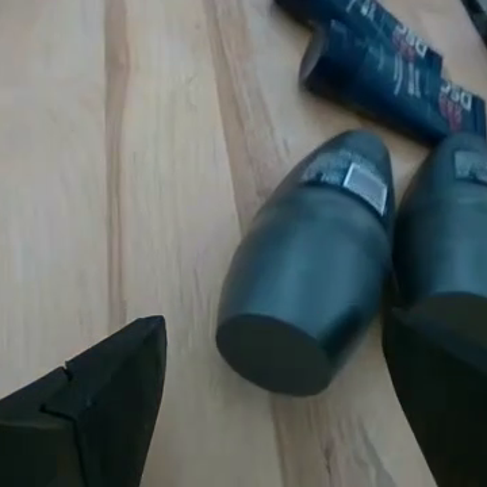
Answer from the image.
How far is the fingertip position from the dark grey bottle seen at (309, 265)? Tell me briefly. approx 18 millimetres
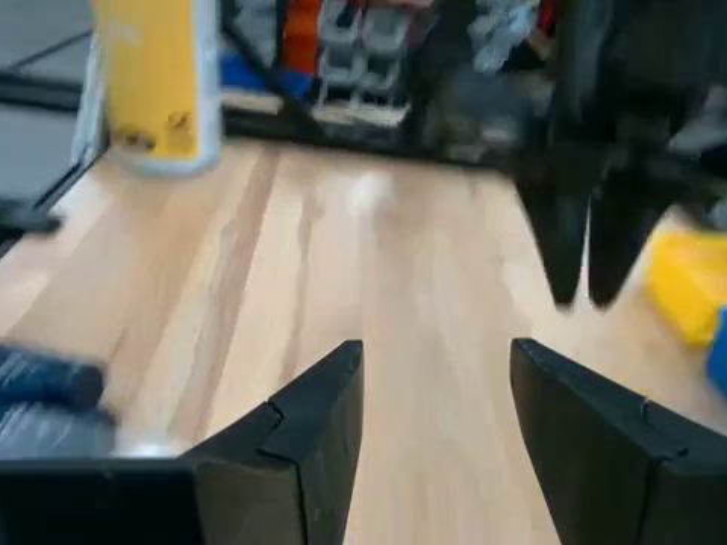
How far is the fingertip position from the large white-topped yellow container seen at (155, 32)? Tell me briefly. approx 447 millimetres
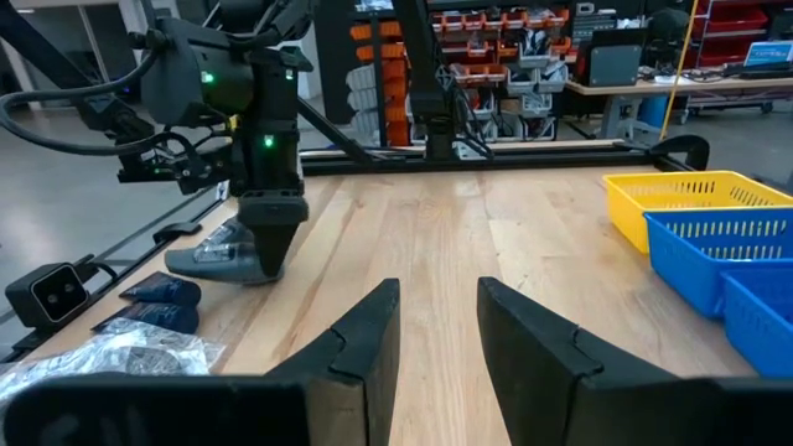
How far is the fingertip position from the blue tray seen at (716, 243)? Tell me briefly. approx 412 millimetres
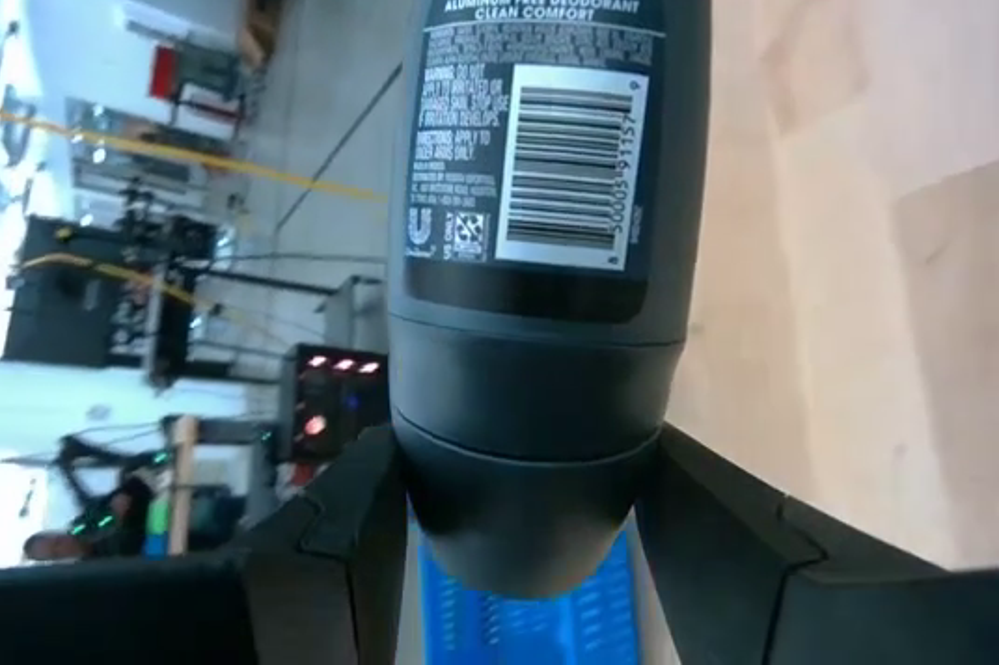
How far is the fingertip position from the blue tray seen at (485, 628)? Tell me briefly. approx 352 millimetres
